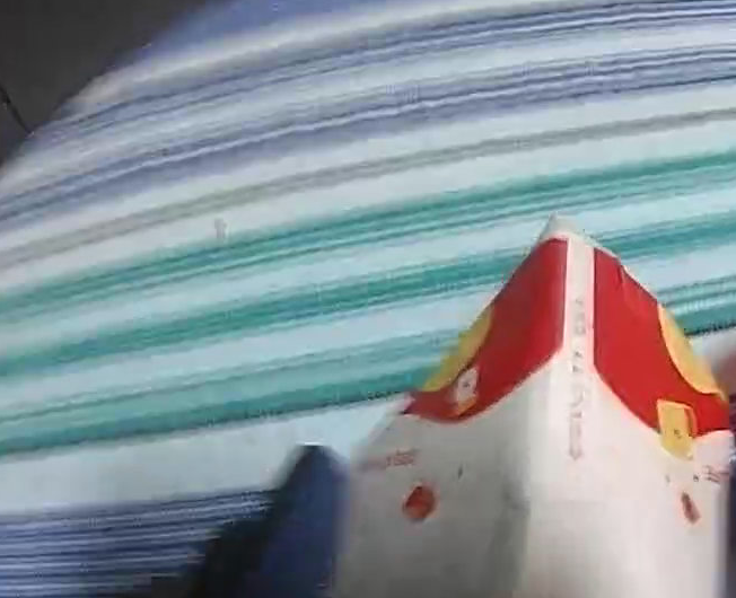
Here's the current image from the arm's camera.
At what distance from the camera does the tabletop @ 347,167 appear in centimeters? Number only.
17.3
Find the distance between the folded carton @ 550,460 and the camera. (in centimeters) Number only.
8.9
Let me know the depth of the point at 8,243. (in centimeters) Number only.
18.9
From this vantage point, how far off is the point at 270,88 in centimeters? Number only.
19.9
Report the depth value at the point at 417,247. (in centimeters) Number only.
15.4
